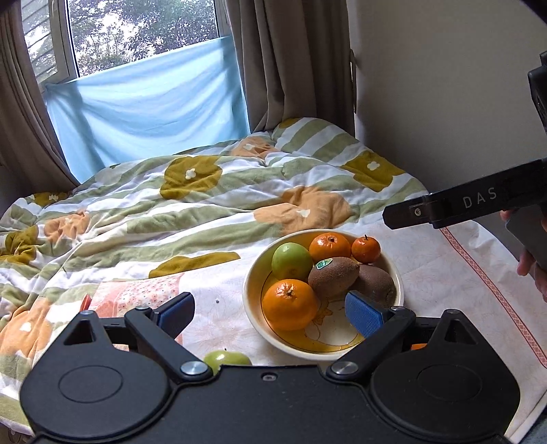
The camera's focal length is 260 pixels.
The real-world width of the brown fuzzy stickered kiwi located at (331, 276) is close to 43 millimeters.
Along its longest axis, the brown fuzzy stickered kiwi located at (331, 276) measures 62 millimeters.
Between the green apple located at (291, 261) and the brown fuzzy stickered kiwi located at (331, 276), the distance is 57 millimeters.
